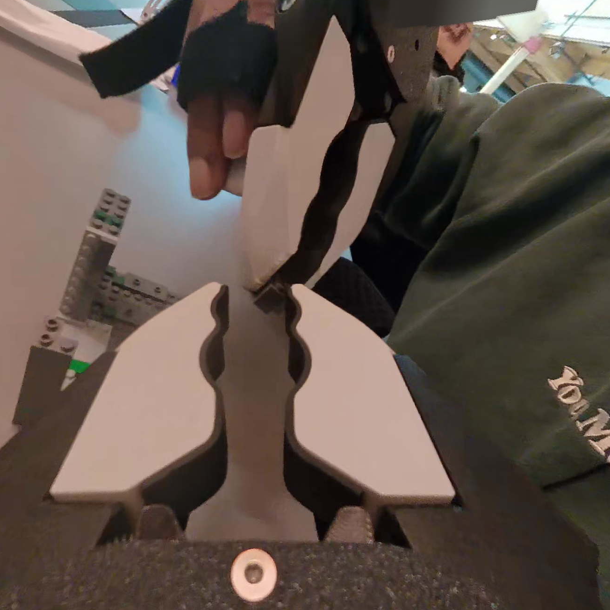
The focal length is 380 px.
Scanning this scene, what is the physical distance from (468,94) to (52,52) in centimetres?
49.1

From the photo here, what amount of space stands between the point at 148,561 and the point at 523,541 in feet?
0.181

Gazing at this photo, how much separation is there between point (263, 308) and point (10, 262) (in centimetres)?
19.1

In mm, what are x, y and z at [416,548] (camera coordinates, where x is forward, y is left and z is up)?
(57, -16, -36)

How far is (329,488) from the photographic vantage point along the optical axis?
2.67 inches

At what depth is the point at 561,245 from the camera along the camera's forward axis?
29.7 cm

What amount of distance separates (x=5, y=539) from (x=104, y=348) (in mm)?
186

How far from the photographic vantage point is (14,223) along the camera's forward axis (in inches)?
9.53

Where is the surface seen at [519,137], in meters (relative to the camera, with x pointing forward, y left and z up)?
(0.355, -0.179, 0.143)

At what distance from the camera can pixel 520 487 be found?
0.227 ft

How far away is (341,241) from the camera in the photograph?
0.164 meters

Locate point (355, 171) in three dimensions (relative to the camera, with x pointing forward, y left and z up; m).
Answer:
(0.161, -0.019, 0.055)

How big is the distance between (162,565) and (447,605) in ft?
0.119

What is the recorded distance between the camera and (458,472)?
0.070 metres

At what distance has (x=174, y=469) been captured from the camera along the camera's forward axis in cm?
6.3

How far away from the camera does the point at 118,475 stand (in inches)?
2.38

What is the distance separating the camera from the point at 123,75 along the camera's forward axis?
0.693 ft
